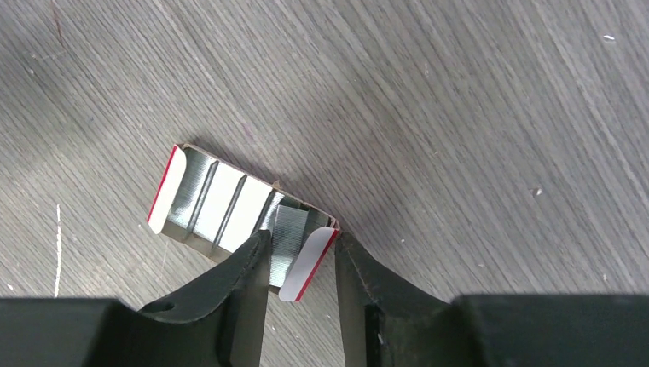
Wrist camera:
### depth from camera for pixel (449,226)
14.7 centimetres

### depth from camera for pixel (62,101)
15.0 centimetres

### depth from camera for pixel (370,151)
14.2 centimetres

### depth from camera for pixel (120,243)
16.6 centimetres

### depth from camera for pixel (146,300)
17.3 centimetres

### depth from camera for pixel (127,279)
17.1 centimetres

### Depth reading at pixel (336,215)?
15.0 centimetres

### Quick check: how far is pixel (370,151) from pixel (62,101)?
12.9 centimetres

